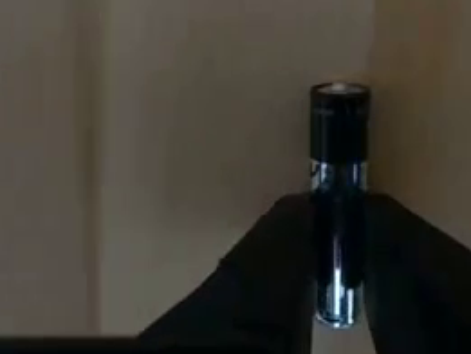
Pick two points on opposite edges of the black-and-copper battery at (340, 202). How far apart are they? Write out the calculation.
Physical size: about 4.2 cm
Edges: (340, 83), (340, 327)
Size in the image = 327 - 83 = 244 px
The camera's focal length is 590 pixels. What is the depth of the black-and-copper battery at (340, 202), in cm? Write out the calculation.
Depth = focal length * physical size / size in the image = 590 * 4.2 / 244 = 10.2 cm
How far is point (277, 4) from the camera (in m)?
0.10
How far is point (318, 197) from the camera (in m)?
0.10
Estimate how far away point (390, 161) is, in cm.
10.7
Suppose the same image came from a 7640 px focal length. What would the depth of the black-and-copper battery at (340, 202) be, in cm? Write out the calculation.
Depth = focal length * physical size / size in the image = 7640 * 4.2 / 244 = 131.5 cm
